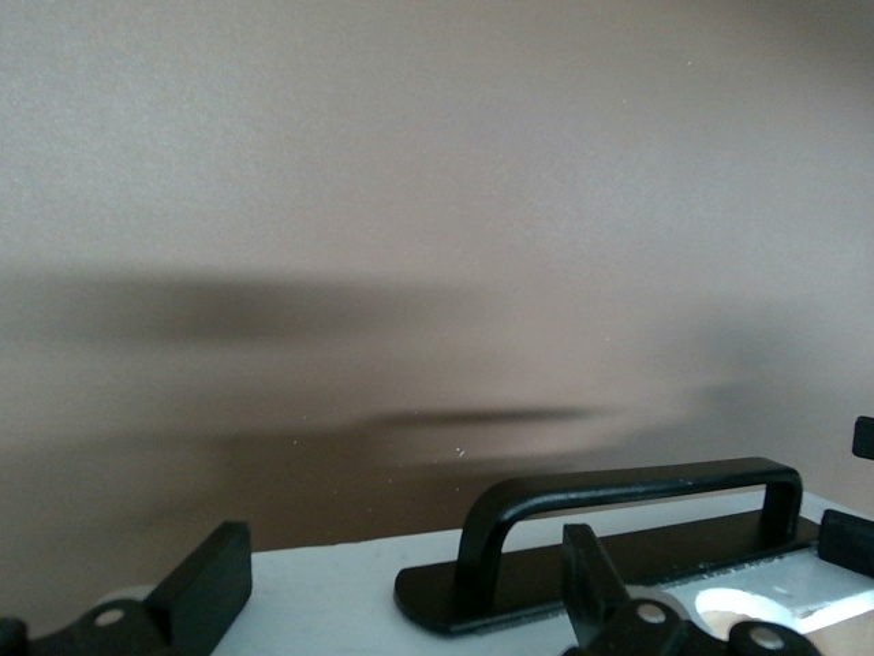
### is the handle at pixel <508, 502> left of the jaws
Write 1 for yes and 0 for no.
0

